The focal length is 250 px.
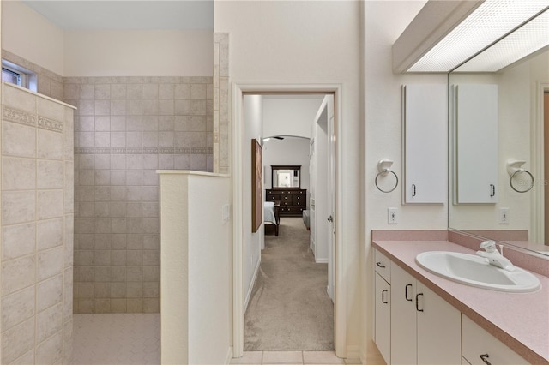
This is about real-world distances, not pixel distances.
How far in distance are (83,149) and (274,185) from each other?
728 centimetres

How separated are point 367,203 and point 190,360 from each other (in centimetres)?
149

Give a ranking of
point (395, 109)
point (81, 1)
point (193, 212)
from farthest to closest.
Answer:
point (81, 1) > point (395, 109) > point (193, 212)

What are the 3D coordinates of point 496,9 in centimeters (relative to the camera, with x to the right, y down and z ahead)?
(108, -84, 120)

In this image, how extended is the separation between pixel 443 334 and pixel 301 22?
2.20 m

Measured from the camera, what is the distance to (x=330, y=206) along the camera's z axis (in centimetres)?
340

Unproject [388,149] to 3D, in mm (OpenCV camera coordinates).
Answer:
(878, -255, 1893)

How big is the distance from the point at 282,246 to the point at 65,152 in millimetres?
4374

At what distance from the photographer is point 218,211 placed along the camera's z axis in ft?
5.27

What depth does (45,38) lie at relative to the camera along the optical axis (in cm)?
249

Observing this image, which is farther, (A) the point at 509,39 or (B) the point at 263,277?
(B) the point at 263,277

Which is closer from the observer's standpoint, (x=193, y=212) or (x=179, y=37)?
(x=193, y=212)

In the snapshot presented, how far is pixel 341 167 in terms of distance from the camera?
1.96 m

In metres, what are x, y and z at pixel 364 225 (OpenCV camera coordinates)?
(0.70, 0.33, 1.89)

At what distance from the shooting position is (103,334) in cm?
231

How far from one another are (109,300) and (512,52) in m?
3.93

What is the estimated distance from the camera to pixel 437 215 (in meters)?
1.88

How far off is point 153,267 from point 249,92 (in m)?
2.08

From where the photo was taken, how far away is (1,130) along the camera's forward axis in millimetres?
1101

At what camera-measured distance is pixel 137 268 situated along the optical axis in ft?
8.63

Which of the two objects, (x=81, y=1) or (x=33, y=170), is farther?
(x=81, y=1)

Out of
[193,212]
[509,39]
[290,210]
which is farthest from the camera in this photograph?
[290,210]

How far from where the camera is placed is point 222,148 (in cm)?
194
